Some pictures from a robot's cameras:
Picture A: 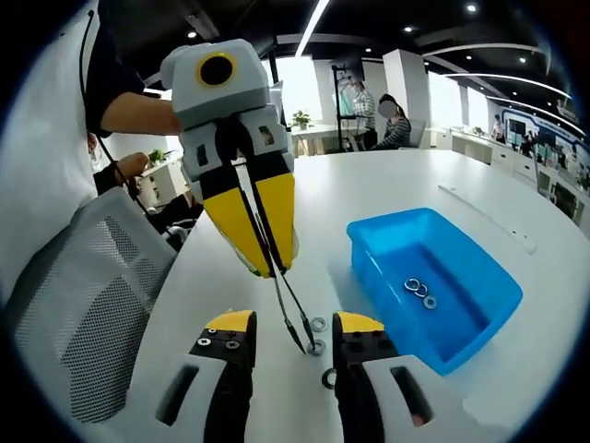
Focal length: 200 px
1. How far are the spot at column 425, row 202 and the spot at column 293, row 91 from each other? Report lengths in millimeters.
4266
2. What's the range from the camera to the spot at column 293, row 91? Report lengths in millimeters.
3493
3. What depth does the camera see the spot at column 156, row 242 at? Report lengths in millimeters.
253
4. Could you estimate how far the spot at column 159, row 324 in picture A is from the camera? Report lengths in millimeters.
159
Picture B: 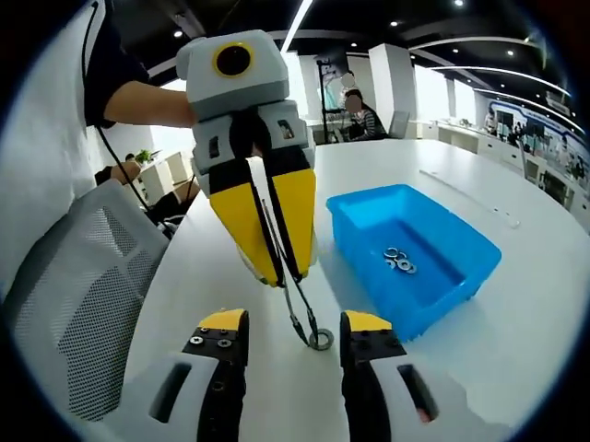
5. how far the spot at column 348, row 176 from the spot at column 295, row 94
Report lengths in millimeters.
4211
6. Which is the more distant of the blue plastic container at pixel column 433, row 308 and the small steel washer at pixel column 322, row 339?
small steel washer
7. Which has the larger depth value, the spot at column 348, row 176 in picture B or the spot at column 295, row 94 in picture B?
spot at column 295, row 94 in picture B
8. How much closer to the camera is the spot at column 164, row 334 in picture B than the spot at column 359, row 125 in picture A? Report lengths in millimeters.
1849
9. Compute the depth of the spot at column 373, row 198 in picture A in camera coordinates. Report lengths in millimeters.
363
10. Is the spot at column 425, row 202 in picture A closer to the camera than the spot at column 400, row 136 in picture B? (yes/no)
yes
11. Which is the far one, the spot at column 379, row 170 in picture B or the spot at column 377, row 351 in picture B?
spot at column 379, row 170 in picture B
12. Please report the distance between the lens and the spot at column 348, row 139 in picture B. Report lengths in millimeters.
2260
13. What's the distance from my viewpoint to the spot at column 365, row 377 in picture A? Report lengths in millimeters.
49
